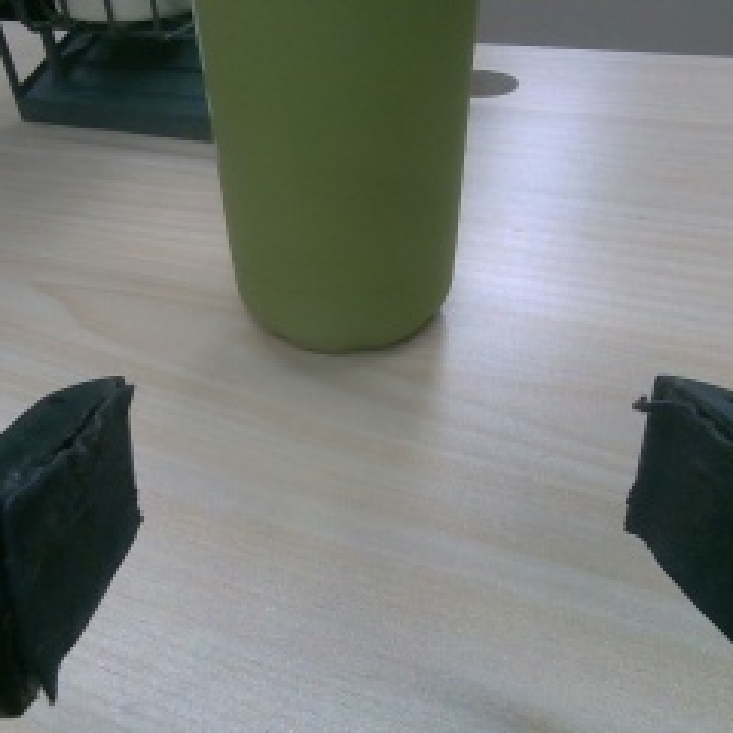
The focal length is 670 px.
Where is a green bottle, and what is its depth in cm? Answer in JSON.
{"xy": [340, 74], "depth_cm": 14.7}
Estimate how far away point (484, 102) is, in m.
0.363
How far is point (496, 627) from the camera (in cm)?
13.5
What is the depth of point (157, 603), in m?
0.142
